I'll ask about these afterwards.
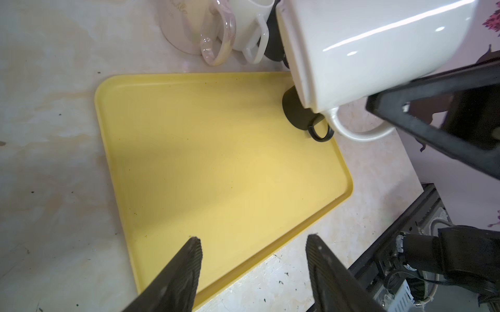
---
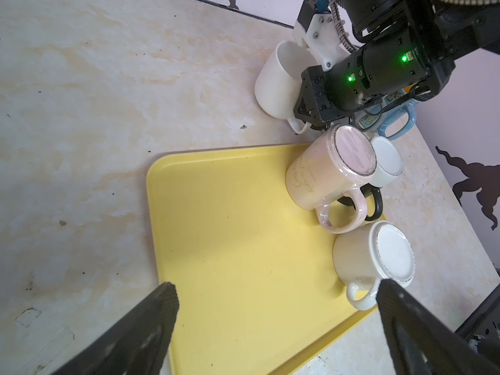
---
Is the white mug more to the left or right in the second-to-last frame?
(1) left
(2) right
2
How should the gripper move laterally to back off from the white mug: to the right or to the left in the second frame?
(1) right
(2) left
2
